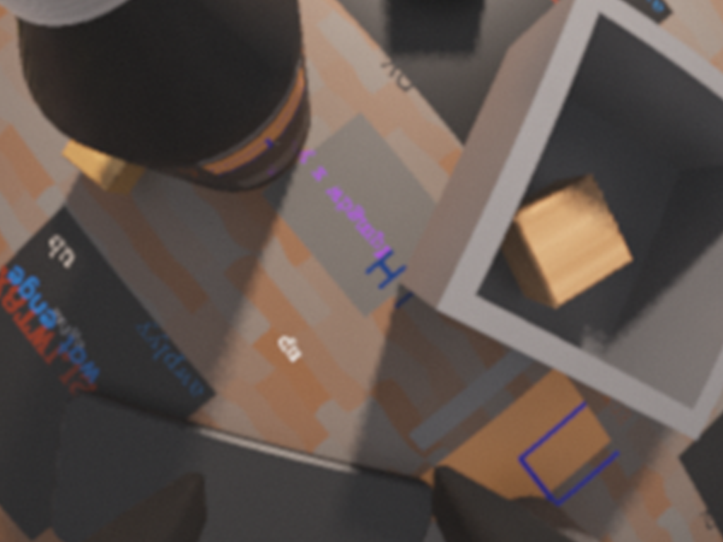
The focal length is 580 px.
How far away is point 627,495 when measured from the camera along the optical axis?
9.47 inches

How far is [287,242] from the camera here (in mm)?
221

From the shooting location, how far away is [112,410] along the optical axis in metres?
0.21

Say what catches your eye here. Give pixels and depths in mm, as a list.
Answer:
- bin [663, 191]: 227 mm
- block [562, 242]: 190 mm
- phone [247, 492]: 220 mm
- bottle [174, 44]: 81 mm

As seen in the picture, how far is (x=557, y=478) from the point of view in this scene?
0.24m

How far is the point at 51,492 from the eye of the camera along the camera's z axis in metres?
0.22

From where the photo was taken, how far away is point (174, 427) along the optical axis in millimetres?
216

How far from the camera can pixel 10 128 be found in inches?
8.25
